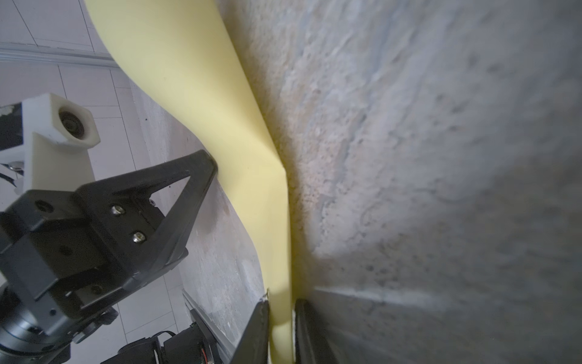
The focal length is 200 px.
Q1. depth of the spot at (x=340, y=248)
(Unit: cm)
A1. 7.0

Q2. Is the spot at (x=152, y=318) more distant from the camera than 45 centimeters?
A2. Yes.

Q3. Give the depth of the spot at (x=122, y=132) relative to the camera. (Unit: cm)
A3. 69.3

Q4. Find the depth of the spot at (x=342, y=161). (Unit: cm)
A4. 6.2

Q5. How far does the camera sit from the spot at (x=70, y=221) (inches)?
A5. 4.5

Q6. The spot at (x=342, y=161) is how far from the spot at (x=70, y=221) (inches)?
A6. 5.8

